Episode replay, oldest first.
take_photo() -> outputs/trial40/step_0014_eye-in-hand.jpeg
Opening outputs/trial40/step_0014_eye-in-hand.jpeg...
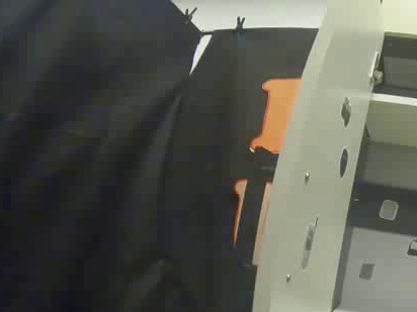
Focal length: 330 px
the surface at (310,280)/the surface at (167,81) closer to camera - The surface at (310,280)
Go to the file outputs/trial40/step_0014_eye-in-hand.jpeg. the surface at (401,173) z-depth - 0.638 metres
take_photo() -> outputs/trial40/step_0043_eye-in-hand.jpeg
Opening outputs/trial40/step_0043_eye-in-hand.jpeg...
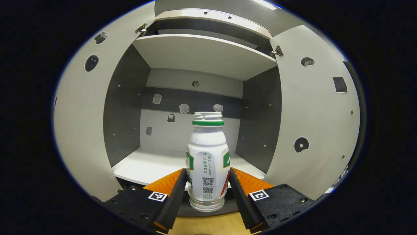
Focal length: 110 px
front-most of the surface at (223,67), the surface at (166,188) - The surface at (166,188)
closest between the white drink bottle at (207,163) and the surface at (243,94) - The white drink bottle at (207,163)
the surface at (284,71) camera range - 0.227 metres
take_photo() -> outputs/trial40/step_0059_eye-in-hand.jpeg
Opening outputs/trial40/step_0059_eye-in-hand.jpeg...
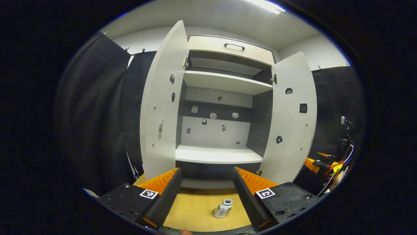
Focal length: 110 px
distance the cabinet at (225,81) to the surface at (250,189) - 0.543 metres
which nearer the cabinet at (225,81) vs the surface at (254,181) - The surface at (254,181)
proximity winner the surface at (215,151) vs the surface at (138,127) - The surface at (215,151)
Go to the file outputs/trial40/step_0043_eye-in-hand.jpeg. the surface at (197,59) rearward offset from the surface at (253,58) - 0.071 metres
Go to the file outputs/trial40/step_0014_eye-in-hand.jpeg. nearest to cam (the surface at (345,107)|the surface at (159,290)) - The surface at (345,107)
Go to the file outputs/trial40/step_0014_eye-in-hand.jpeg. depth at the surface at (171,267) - 1.043 metres
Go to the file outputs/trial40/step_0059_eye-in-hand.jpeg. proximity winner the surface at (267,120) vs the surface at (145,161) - The surface at (145,161)
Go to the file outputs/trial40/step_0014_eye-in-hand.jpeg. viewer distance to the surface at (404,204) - 0.613 metres
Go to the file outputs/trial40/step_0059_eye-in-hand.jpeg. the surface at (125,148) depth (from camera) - 0.746 metres
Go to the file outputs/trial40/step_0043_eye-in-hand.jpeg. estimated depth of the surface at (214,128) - 0.115 metres
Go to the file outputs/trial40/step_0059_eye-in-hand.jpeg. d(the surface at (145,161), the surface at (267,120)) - 0.584 metres
